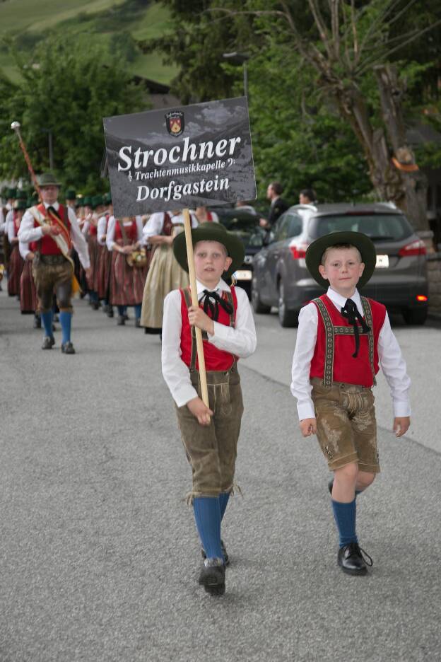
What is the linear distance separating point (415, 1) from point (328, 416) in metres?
25.6

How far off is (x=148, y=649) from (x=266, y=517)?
6.01 feet

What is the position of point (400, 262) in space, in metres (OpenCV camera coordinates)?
(2.29, -0.87, 14.94)

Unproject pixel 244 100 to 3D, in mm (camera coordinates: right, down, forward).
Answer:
(98, -953, 4852)

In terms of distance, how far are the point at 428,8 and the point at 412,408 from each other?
77.7 feet

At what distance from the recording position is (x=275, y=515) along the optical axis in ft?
18.2

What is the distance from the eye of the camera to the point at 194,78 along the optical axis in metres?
36.5

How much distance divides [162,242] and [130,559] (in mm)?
8504

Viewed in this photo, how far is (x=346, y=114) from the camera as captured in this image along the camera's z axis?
874 inches

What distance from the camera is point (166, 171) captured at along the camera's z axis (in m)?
4.88

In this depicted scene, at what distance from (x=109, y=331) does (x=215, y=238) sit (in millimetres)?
11256

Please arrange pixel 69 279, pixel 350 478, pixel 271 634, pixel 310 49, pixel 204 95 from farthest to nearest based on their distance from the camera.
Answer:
pixel 204 95 → pixel 310 49 → pixel 69 279 → pixel 350 478 → pixel 271 634

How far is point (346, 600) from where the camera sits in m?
4.21

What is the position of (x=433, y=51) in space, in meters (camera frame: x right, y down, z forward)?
(5.80, -7.59, 31.89)

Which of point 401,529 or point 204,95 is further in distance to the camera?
point 204,95

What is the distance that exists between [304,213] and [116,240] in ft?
9.66

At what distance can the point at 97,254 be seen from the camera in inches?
803

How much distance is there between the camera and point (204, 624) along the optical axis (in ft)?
13.1

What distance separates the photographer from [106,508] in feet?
18.9

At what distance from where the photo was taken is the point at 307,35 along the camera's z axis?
96.5 ft

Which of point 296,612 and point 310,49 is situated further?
point 310,49

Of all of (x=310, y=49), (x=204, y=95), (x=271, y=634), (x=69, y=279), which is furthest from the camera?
(x=204, y=95)

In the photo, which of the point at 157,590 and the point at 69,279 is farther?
the point at 69,279
